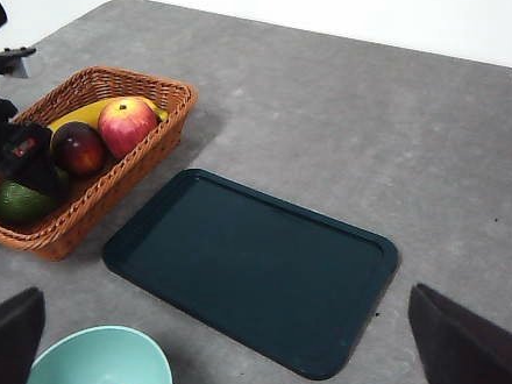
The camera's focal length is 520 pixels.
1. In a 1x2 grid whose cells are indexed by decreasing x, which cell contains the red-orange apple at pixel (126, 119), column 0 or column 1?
column 1
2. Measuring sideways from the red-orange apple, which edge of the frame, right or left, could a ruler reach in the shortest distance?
left
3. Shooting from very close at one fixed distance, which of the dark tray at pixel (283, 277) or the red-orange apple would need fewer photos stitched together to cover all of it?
the red-orange apple
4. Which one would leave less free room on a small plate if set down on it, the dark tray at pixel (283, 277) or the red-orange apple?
the dark tray
